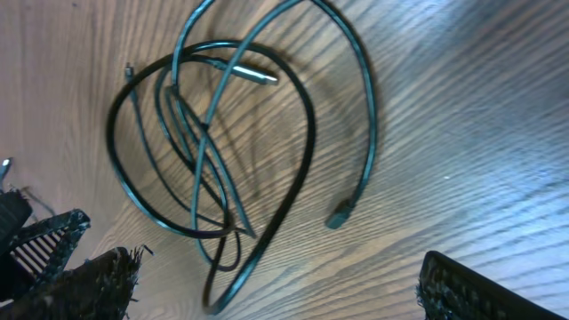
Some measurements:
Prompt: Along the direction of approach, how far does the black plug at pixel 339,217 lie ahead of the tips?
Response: Looking down the gripper's axis, the fingertips are behind the black plug at pixel 339,217 by 8.9 cm.

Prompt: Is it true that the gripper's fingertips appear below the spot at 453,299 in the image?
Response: No.

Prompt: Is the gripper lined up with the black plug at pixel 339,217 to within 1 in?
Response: No.

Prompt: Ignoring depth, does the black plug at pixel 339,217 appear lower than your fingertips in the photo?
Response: No.

